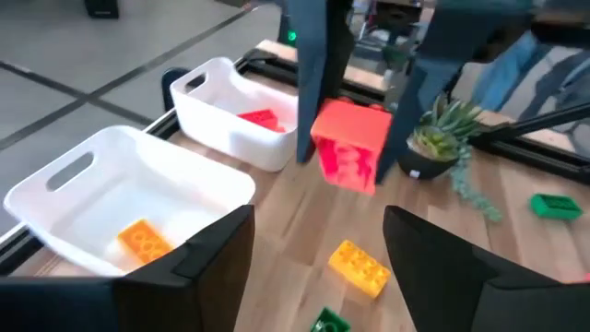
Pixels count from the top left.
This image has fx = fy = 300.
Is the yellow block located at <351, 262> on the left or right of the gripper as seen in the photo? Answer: Confirmed: right.
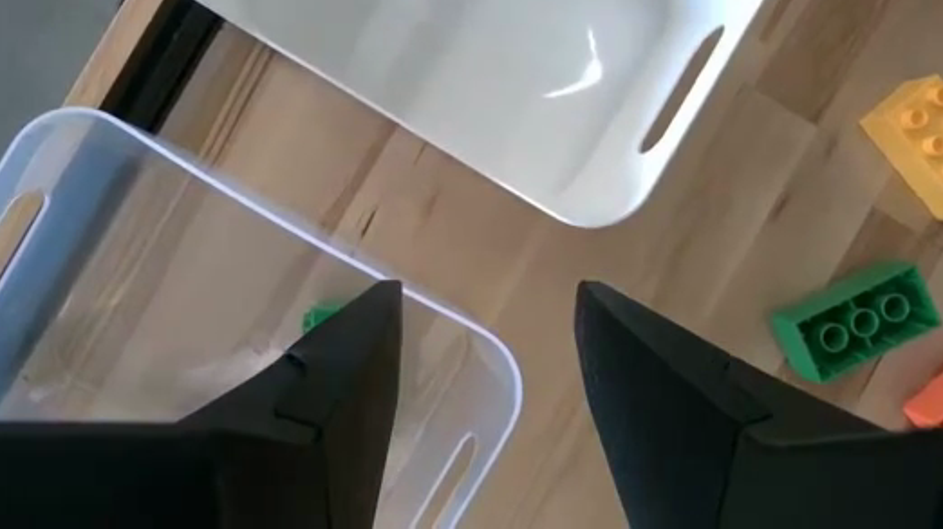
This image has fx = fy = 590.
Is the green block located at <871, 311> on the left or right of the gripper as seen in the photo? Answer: Confirmed: right.
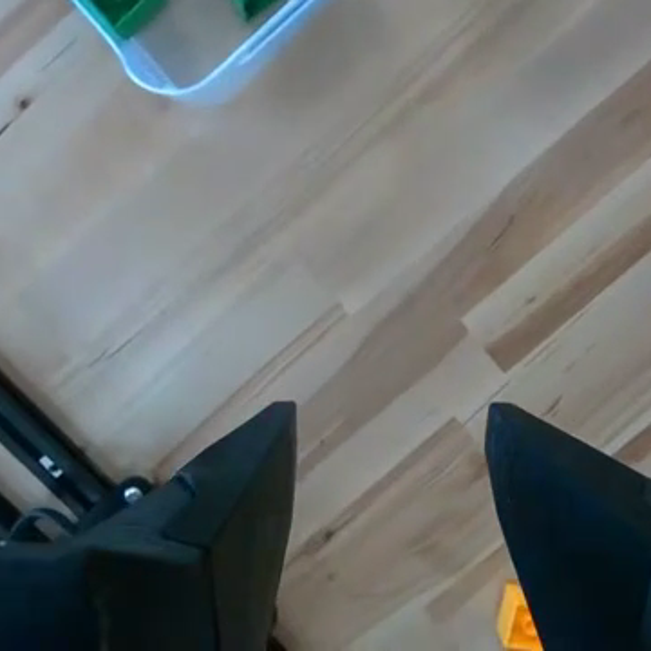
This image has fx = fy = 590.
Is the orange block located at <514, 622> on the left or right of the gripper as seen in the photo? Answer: Confirmed: right.
